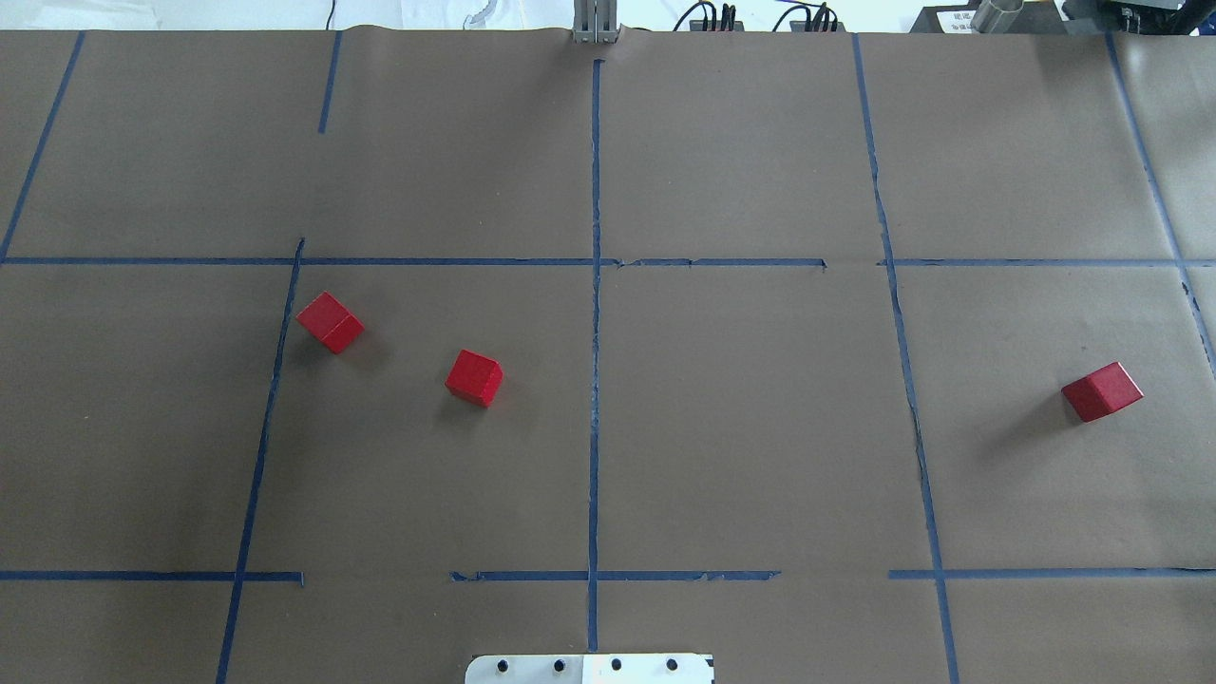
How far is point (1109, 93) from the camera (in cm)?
100.5
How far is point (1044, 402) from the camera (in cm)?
83.2
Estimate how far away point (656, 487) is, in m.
0.793
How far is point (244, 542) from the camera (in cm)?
76.6
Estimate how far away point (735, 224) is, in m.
0.925
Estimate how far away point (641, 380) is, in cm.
84.5
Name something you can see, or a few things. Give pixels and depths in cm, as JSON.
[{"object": "red block", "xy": [474, 377], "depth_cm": 78.8}, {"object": "white central pedestal column", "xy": [509, 668], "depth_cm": 71.1}, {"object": "aluminium frame post", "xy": [594, 22], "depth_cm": 98.9}, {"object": "red block far left side", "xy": [337, 328], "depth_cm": 80.7}]
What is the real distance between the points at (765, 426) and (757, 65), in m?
0.567
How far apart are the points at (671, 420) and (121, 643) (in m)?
0.663
